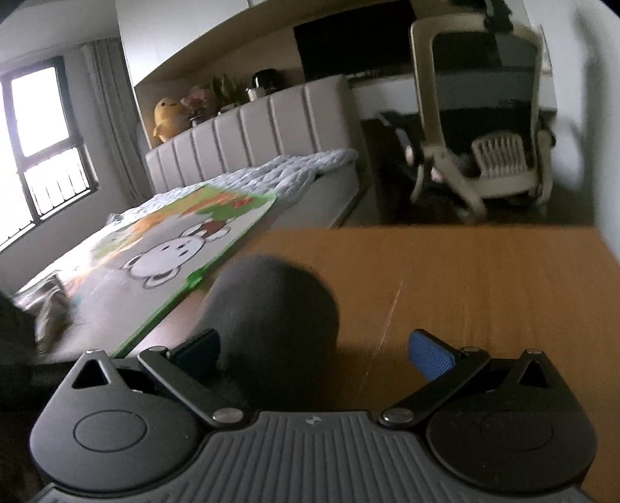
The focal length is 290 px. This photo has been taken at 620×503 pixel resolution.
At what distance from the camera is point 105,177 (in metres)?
2.008

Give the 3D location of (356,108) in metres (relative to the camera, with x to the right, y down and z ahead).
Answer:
(0.195, -0.680, 1.131)

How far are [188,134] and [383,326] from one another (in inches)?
65.35

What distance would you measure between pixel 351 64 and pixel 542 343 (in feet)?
5.337

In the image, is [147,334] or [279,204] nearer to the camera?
[147,334]

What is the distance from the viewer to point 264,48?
147.1 centimetres

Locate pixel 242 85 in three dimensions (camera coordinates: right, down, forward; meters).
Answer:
(-0.468, -1.209, 1.650)

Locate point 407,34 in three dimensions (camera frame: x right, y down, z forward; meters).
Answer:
(0.502, -1.203, 1.095)

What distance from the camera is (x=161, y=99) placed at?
1672 mm

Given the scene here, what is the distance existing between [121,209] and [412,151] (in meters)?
2.502

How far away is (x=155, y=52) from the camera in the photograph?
1.279 metres

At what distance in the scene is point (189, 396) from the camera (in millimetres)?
62

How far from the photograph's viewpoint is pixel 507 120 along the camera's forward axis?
0.640 m

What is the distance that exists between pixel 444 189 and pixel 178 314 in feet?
2.431

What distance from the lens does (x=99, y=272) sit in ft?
1.772

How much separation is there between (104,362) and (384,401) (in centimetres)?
16.7

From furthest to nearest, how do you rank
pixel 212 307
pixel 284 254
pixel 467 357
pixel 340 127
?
pixel 340 127
pixel 284 254
pixel 212 307
pixel 467 357

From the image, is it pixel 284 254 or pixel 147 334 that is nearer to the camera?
pixel 147 334

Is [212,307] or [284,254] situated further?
[284,254]

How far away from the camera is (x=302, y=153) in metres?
1.257

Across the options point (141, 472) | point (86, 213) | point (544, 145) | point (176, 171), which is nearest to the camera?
point (141, 472)

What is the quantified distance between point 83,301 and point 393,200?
4.503 ft

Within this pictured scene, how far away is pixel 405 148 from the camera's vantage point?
713 mm
